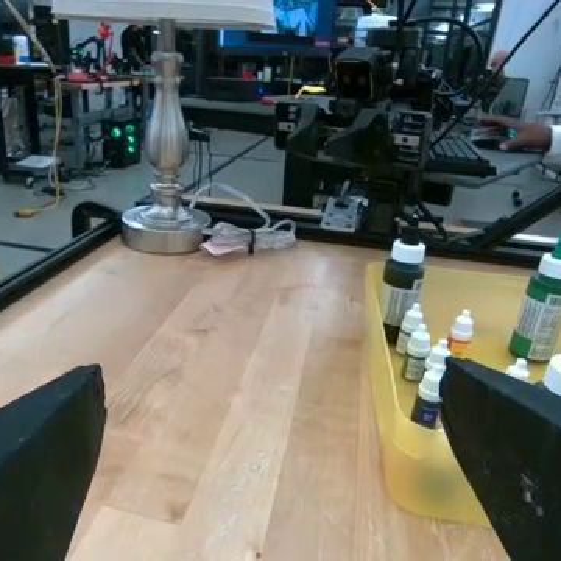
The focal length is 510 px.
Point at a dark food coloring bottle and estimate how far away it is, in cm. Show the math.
Pixel: (402, 265)
Opposite edges: (392, 343), (411, 230)
Size in pixels = √((411 − 392)² + (343 − 230)²) = 115 px
Physical size ≈ 10.5 cm
Distance from the camera = focal length × physical size / size in pixels = 510 × 10.5 / 115 = 46.6 cm
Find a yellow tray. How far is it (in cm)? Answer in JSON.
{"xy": [430, 491], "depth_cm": 28.1}
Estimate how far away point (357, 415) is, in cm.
38.2
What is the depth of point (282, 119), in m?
0.59
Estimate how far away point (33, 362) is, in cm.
42.9
